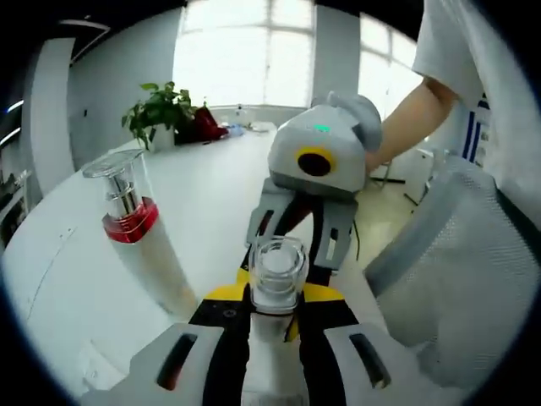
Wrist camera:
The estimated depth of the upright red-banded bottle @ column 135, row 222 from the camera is 0.08 m.
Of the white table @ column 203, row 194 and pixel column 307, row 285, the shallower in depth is pixel column 307, row 285.
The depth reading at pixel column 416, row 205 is 2.05 m.
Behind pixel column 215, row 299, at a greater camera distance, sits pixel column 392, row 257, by 0.11 m.
